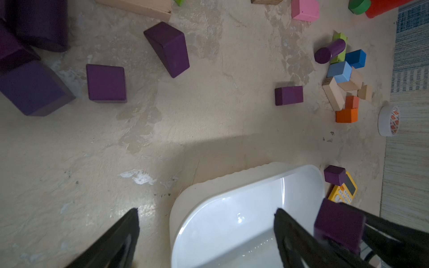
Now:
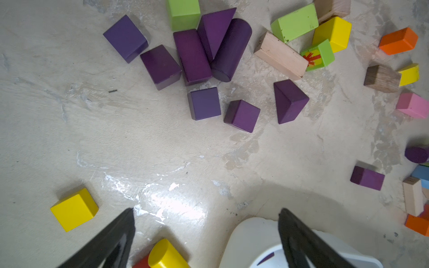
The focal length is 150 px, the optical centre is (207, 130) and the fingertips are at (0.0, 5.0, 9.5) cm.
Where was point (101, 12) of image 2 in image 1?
out of view
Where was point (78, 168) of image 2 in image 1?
out of view
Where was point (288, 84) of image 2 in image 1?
[159, 27]
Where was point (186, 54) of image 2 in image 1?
out of view
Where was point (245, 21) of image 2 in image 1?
out of view
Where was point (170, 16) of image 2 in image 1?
out of view
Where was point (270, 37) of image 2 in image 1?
out of view
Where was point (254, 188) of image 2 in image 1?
[177, 158]
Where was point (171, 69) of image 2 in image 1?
out of view
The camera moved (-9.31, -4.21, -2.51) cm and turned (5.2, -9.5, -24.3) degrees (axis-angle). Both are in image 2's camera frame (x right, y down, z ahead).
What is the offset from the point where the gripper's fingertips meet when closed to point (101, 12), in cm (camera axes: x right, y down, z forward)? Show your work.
Match in image 1: out of view, so can't triangulate
Depth ≈ 15.8 cm
Right of the camera ≈ -11.2 cm
Down from the camera ≈ -11.6 cm
From the fingertips = (right, down, depth) - fingertips = (-11.2, -11.6, 15.8) - (0.0, 5.0, 9.5) = (-11.2, -16.6, 6.3) cm
Between the fingers? no
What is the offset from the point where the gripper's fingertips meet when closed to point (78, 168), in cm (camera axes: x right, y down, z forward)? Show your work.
Match in image 1: out of view, so can't triangulate
Depth ≈ 16.8 cm
Right of the camera ≈ -14.4 cm
Down from the camera ≈ 4.0 cm
From the fingertips = (right, down, depth) - fingertips = (-14.4, 4.0, 16.8) - (0.0, 5.0, 9.5) = (-14.4, -1.0, 7.3) cm
Between the fingers? no
